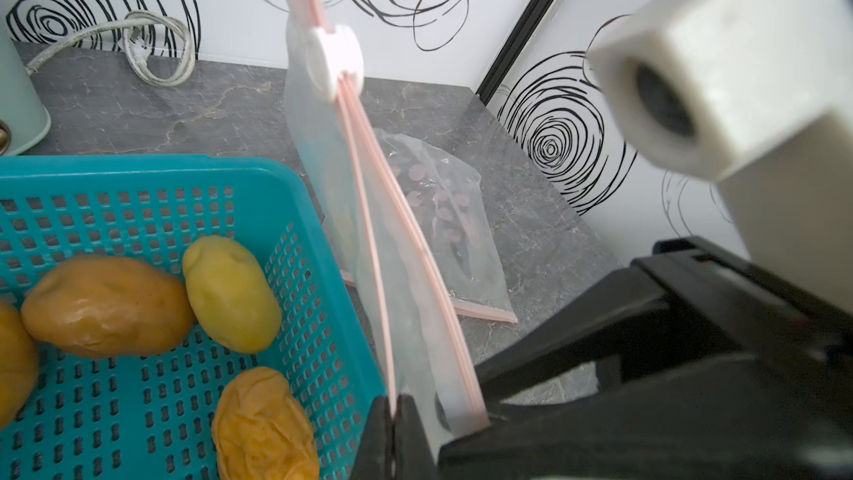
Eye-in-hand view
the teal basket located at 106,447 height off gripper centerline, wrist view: Down by 4.7 inches
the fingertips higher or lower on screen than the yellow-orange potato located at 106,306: Lower
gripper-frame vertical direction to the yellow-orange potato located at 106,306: Down
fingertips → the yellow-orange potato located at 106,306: 8.0 inches
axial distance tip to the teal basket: 2.5 inches
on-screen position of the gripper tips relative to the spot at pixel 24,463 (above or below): Above
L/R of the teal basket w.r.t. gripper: Left
